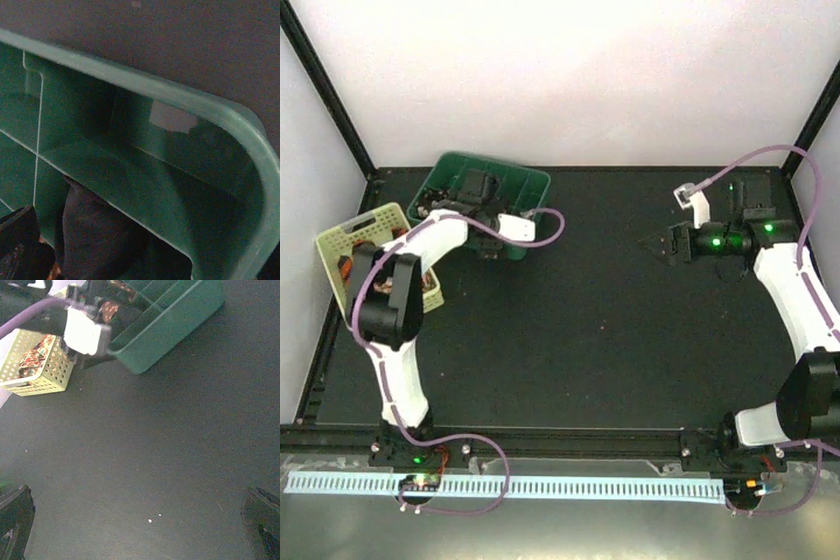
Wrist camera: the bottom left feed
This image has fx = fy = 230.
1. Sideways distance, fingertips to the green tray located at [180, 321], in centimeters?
right 7.6 centimetres
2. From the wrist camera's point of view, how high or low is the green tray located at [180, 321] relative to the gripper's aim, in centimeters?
up 5.4 centimetres
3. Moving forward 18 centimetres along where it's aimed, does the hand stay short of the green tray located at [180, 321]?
yes
